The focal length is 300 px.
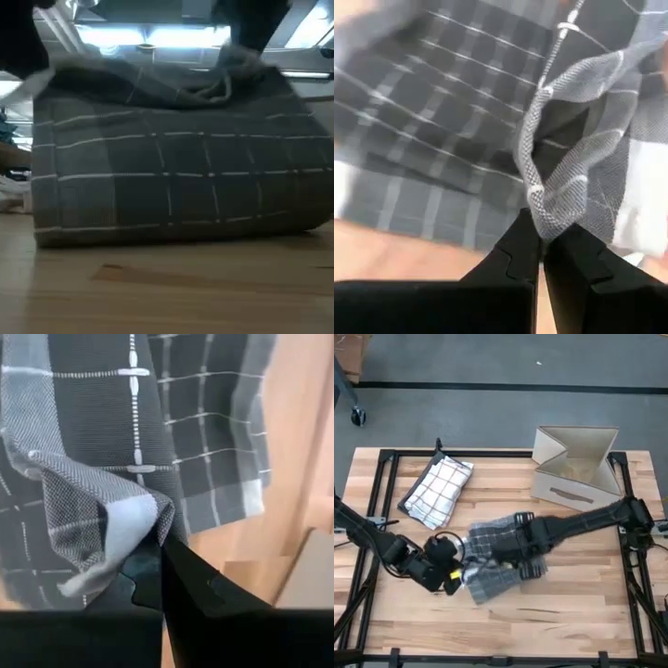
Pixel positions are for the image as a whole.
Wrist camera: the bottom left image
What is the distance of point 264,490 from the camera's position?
0.319 m

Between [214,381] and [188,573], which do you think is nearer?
[188,573]

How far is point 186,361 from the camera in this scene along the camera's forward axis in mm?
246

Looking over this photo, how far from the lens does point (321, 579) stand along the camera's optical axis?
33.3cm

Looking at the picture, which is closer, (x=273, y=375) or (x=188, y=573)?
(x=188, y=573)

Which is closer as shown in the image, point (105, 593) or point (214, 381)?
point (105, 593)

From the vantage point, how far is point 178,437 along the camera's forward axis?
10.23 inches

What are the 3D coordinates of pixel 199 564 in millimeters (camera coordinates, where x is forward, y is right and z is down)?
(84, 8, 17)

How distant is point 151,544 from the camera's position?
98 mm

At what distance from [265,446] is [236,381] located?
0.074m

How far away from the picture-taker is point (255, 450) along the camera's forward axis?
0.295 meters

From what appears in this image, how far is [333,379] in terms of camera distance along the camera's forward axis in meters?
0.315

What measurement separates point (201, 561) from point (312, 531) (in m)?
0.312

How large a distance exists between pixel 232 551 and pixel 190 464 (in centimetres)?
11.2

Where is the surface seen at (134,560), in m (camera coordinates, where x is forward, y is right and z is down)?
(0.083, -0.009, 0.016)

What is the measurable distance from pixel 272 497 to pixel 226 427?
97 millimetres

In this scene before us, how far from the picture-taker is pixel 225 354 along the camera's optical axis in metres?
0.254
